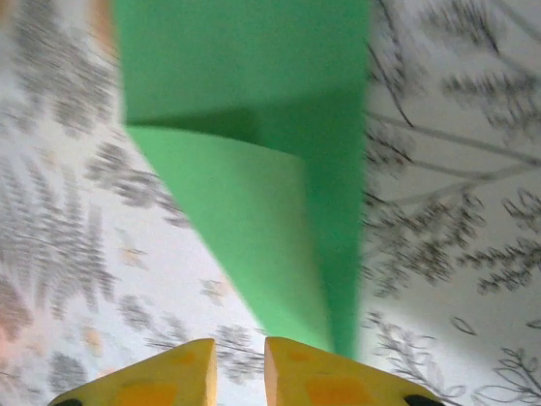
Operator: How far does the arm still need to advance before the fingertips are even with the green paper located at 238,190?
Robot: 4.8 centimeters
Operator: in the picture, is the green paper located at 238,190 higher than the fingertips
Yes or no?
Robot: yes
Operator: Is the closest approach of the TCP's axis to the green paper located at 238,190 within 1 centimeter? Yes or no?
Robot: no
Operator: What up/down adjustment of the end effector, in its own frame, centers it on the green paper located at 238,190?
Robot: up by 2.5 centimeters
